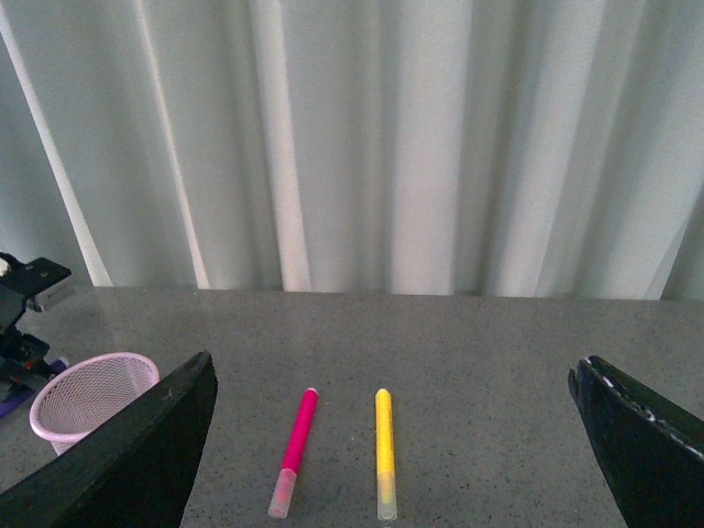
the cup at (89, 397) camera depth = 34.5 cm
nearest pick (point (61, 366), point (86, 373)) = point (86, 373)
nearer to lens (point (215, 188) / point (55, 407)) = point (55, 407)
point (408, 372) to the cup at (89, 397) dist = 31.4 cm
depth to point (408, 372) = 50.0 cm
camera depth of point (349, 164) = 57.5 cm
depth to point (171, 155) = 55.6 cm
